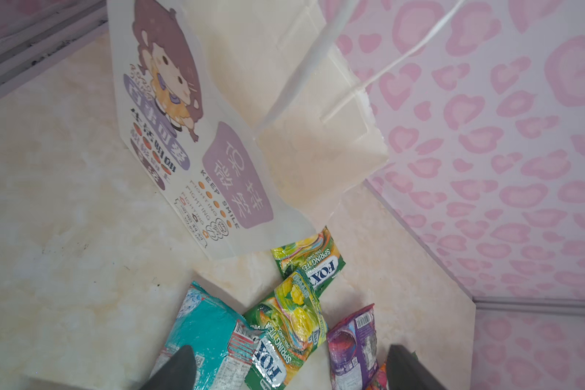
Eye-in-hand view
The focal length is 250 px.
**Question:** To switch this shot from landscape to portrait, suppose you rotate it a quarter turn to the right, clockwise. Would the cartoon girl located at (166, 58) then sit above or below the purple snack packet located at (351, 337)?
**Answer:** above

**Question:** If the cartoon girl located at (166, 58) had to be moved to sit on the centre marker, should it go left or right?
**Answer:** right

